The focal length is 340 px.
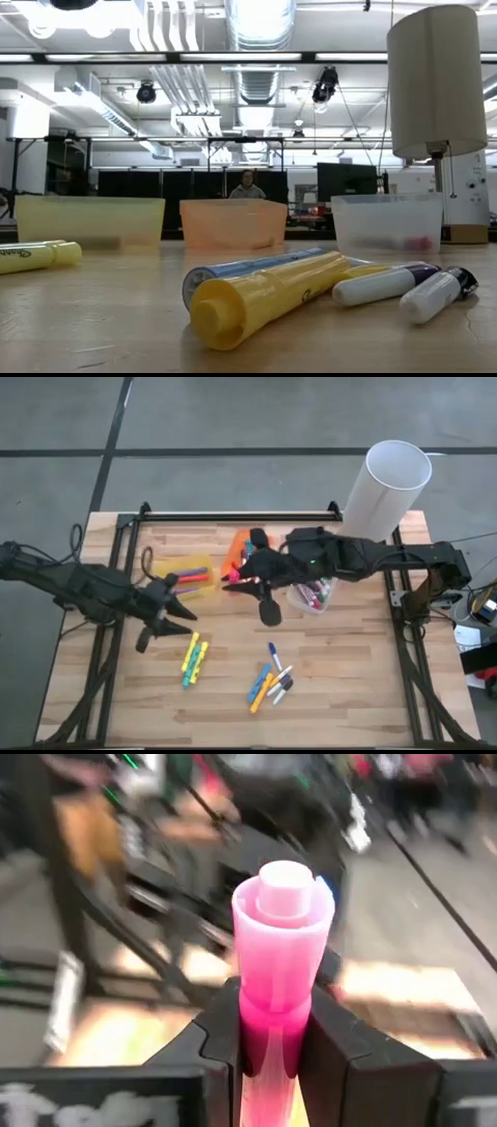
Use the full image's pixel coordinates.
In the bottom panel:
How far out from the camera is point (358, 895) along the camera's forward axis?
2.926 metres

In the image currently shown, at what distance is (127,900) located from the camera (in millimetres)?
274

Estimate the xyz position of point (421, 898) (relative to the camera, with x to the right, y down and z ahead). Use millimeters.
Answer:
(1503, -364, 2948)

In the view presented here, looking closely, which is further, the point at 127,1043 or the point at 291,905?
the point at 127,1043

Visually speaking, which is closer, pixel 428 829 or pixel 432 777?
pixel 432 777

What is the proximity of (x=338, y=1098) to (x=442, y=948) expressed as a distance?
2659 mm

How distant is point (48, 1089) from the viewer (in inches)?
1.38

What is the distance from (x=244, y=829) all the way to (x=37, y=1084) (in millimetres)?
260

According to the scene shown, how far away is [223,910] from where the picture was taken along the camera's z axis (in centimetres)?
27.4

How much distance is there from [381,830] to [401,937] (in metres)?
2.052

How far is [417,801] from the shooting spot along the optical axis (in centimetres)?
372.2

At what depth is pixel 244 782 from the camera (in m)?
0.252

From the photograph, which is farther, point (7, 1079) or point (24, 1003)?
point (24, 1003)

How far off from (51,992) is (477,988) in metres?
2.263

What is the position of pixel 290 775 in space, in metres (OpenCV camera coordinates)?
(0.033, -0.128, 0.262)

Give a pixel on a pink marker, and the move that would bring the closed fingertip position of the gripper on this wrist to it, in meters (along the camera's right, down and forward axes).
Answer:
[279,946], offset (-0.002, -0.017, -0.045)

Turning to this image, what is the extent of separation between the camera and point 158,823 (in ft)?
5.210

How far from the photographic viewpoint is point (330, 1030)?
72mm
